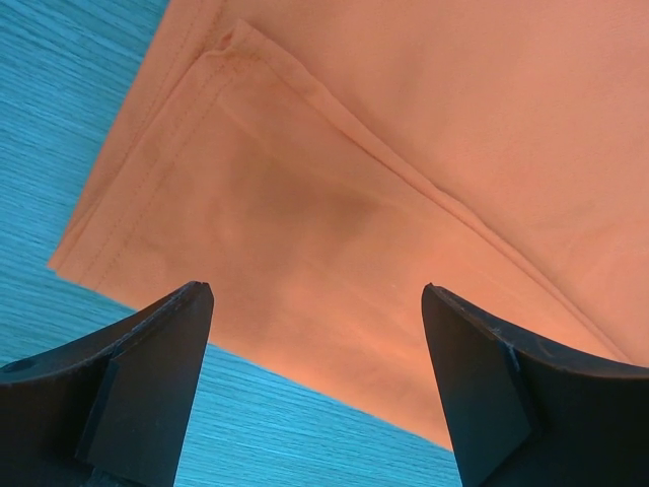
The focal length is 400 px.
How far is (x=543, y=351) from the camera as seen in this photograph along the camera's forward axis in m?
0.083

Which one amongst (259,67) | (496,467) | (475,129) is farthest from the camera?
(475,129)

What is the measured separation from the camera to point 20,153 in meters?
0.161

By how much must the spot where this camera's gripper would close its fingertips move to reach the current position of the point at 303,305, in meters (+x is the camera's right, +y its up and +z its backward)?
(-0.008, -0.012, -0.052)

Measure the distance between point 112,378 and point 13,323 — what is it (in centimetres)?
14.2

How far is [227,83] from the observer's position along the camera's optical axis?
167mm

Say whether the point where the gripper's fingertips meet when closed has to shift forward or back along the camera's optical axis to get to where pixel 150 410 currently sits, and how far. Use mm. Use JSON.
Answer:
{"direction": "back", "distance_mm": 54}

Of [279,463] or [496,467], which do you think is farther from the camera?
[279,463]

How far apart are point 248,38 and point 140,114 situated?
0.181 feet

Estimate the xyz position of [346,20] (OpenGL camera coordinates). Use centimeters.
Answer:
(0.9, 9.6, -16.9)

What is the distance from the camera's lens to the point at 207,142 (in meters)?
0.172

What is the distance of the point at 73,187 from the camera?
0.168m

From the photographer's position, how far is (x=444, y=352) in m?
0.123

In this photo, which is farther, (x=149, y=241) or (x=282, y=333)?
(x=282, y=333)

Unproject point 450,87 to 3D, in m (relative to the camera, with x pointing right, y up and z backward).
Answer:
(0.058, 0.074, -0.184)

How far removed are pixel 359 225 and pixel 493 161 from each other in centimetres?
7.5

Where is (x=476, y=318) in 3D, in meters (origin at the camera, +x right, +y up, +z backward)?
(0.040, -0.019, -0.106)

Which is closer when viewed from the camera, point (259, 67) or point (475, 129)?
point (259, 67)

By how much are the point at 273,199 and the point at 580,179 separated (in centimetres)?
16.2

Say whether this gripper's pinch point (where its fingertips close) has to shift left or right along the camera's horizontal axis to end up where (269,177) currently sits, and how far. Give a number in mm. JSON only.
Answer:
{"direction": "left", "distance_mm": 22}

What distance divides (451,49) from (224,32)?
100mm

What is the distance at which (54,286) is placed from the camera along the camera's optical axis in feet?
0.583

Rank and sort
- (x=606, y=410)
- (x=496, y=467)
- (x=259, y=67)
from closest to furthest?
(x=606, y=410), (x=496, y=467), (x=259, y=67)

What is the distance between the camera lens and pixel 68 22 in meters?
0.152

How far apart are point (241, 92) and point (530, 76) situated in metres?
0.137

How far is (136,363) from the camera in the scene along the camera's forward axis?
0.088m

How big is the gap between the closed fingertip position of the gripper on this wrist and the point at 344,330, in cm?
6.7
